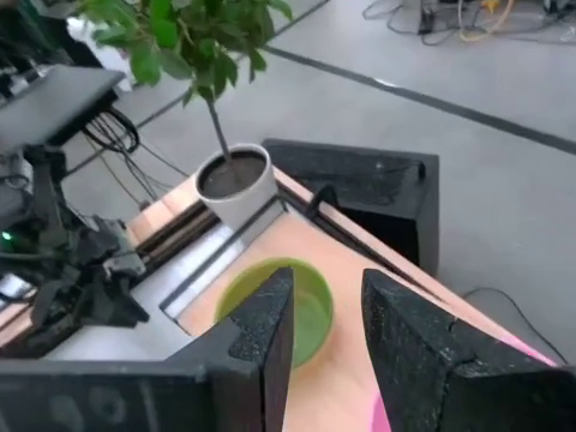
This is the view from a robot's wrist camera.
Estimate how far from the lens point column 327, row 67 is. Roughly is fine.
about 267 centimeters

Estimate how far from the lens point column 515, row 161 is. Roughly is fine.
about 173 centimeters

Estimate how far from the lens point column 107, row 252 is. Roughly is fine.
about 56 centimeters

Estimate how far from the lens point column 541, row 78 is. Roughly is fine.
about 204 centimeters

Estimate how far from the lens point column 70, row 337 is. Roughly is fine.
about 68 centimeters

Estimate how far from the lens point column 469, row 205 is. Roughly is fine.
about 163 centimeters

